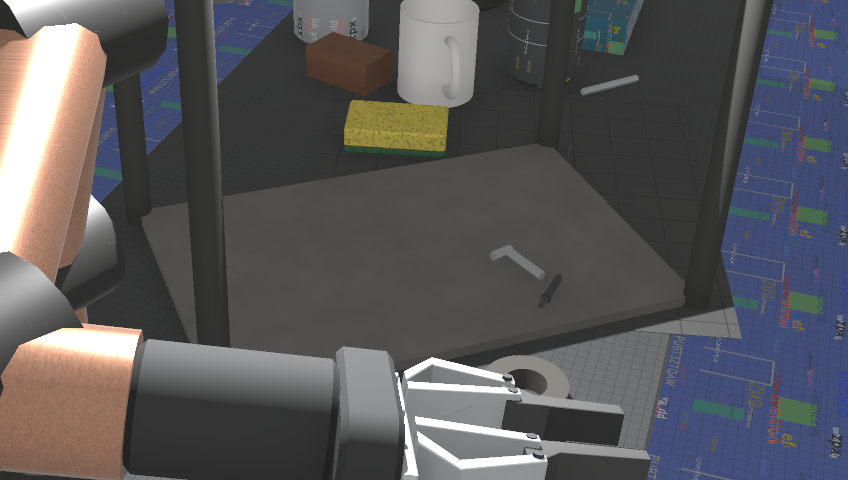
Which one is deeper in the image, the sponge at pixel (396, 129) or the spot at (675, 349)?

The spot at (675, 349)

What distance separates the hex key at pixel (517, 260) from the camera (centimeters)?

About 104.3 centimetres

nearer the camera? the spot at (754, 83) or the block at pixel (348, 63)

The spot at (754, 83)

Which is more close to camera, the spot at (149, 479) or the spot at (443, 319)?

The spot at (149, 479)

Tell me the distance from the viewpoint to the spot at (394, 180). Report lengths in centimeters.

About 115.1 centimetres

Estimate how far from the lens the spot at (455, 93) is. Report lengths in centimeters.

About 124.9 centimetres

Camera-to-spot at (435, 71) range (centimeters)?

About 126.9 centimetres

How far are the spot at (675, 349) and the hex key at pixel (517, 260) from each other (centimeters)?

About 123.9 centimetres

